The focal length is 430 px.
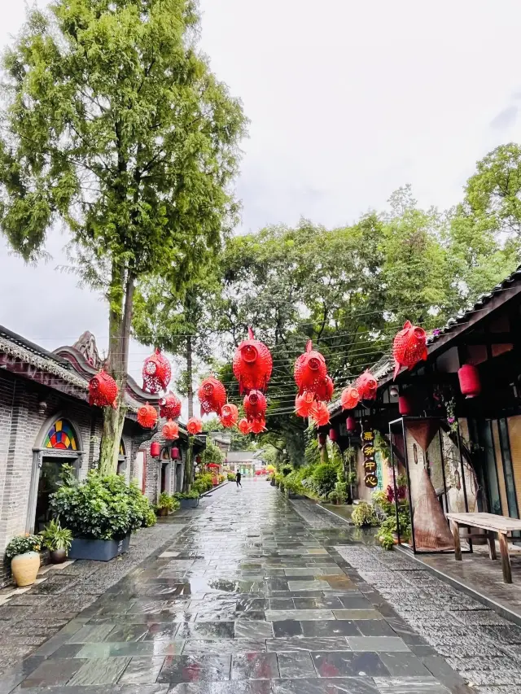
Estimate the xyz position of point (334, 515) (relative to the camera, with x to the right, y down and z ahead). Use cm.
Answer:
(247, 558, 1416)

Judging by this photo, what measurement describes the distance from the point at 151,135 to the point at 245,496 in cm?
2218

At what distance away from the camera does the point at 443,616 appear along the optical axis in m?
4.93

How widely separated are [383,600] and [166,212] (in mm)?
8468

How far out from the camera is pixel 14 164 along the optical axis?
899cm

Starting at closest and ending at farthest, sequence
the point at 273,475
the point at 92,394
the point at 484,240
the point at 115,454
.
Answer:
the point at 92,394, the point at 115,454, the point at 484,240, the point at 273,475

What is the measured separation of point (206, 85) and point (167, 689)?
11.4 m

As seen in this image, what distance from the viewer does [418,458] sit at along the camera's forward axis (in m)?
7.92

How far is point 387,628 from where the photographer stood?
15.1ft

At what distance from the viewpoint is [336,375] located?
21.7 meters

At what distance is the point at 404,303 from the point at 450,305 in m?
2.07

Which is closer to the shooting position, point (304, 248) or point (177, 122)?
point (177, 122)

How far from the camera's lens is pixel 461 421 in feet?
30.8

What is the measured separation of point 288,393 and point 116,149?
14601 mm

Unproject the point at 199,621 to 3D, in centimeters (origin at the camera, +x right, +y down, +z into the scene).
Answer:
(-69, 312, 485)

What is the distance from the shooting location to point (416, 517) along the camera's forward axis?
7.81 metres

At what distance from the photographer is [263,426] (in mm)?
9477

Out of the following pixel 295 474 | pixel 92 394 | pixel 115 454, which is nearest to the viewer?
pixel 92 394

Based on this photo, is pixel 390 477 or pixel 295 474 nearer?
pixel 390 477

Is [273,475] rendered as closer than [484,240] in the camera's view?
No

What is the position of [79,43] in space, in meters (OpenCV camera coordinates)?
(-3.68, -6.16, 8.67)

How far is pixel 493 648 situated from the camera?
408cm

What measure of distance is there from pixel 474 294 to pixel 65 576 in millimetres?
18053
